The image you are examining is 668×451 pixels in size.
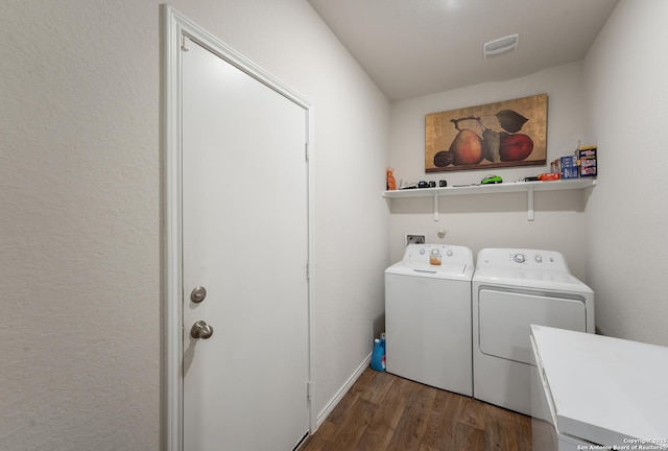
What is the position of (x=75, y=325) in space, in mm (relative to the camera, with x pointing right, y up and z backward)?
(-689, -266, -697)

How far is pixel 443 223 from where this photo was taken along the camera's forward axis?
271 centimetres

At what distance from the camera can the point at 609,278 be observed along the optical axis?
5.69ft

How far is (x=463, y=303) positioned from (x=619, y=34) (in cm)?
192

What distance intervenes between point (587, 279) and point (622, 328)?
70 centimetres

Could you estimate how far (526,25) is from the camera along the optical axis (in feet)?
5.83

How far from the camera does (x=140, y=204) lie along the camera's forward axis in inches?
32.6

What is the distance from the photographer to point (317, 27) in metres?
1.69

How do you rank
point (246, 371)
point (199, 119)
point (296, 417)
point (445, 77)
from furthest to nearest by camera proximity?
1. point (445, 77)
2. point (296, 417)
3. point (246, 371)
4. point (199, 119)

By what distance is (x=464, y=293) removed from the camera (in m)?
1.98

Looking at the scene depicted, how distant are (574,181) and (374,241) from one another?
1.61 metres

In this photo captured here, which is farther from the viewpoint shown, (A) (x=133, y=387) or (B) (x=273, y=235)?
(B) (x=273, y=235)

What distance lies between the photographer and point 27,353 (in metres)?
0.62

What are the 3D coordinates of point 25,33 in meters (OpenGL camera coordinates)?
(-0.73, 0.45, -0.62)

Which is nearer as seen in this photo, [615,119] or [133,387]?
[133,387]

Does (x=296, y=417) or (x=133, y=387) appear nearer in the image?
(x=133, y=387)

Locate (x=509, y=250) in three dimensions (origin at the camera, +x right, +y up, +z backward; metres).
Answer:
(1.51, -0.21, -2.24)

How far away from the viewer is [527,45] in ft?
6.50

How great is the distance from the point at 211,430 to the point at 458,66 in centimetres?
295

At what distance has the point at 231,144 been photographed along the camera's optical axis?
3.65 ft

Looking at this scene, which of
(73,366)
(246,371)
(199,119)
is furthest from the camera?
(246,371)

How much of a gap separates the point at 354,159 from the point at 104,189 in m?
1.69

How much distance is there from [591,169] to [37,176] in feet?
9.51
